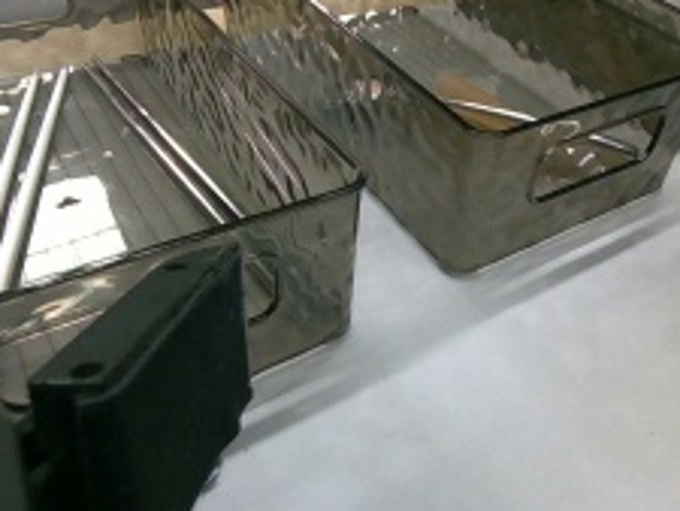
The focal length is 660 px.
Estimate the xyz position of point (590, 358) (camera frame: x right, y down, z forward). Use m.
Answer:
(0.102, 0.042, 0.256)

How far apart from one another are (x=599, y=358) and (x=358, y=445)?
105 mm

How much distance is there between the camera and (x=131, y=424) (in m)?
0.069

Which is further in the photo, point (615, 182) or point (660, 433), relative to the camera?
point (615, 182)

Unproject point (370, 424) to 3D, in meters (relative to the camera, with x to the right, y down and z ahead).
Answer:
(0.011, 0.060, 0.235)

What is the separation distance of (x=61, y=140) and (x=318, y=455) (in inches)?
8.73

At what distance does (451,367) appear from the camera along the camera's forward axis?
253 mm

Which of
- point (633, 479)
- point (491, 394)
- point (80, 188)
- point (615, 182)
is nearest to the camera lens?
point (633, 479)

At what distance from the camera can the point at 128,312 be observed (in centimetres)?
8.2

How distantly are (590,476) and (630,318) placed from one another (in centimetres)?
8.1

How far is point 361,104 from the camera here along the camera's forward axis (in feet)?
1.007

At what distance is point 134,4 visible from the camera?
398 mm

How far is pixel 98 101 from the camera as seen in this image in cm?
38.2

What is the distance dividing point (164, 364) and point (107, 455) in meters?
0.011

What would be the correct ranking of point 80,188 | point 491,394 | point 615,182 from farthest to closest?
point 80,188 > point 615,182 > point 491,394

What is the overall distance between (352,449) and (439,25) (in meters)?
0.348

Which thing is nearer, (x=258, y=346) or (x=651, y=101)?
(x=258, y=346)

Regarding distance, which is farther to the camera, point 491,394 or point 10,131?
point 10,131

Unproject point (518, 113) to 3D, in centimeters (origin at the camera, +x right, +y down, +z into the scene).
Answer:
(11.0, -8.7, 38.9)

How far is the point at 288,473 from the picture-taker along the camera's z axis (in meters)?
0.223

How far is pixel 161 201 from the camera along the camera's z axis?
12.63 inches

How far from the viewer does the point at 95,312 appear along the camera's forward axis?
190 millimetres

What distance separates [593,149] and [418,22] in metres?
0.195
